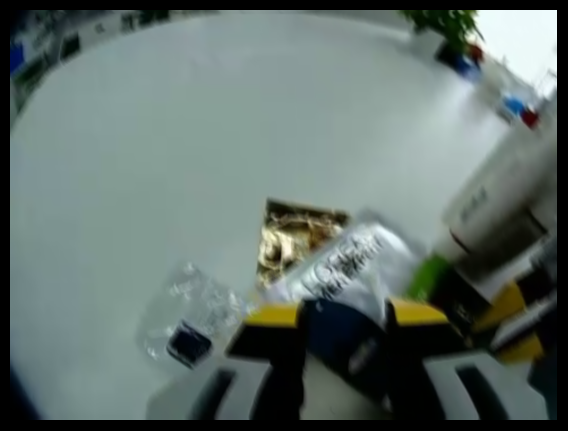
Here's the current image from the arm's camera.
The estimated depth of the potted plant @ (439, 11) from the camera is 49.4 centimetres.
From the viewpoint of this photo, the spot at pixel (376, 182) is 20.5 centimetres away.
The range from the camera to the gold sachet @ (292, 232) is 16.7 centimetres.
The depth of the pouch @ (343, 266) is 15.3 centimetres.
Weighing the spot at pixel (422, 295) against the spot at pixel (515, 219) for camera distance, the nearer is the spot at pixel (515, 219).
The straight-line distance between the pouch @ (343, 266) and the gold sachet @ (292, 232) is 4.2 centimetres.
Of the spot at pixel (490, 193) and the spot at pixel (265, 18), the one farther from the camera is the spot at pixel (265, 18).
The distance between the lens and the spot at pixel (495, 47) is 102.7 centimetres.
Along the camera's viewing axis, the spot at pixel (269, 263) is 15.3 centimetres out.
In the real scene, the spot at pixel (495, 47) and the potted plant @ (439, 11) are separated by 148.3 centimetres, point to point.
